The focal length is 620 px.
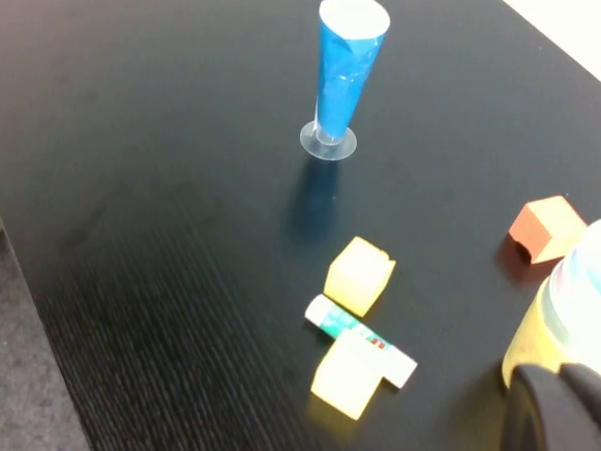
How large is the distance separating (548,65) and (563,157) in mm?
139

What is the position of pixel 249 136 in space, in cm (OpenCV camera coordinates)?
(-4.3, -7.6, 53.0)

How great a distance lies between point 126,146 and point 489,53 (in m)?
0.380

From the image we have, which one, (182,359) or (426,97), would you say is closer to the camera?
(182,359)

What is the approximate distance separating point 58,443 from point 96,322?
0.717 m

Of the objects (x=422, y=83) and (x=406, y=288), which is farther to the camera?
(x=422, y=83)

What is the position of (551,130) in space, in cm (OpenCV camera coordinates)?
(23.1, -8.7, 58.1)

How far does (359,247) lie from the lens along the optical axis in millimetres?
433

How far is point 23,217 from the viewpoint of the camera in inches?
17.72

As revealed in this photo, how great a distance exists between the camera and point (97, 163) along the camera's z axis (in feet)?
1.602

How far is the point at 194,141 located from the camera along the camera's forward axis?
51.8 centimetres

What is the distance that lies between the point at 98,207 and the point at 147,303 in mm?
92

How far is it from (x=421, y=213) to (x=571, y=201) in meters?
0.134

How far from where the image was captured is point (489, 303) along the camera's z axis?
0.457 meters

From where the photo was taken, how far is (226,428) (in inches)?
14.71

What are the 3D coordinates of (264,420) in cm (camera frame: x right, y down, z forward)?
(-2.2, 11.9, 38.0)

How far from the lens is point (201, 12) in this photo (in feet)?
2.057

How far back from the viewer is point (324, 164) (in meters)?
0.520

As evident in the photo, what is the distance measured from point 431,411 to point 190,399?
0.494ft

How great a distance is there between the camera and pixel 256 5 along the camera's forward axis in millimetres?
651

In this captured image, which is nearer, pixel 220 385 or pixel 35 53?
pixel 220 385
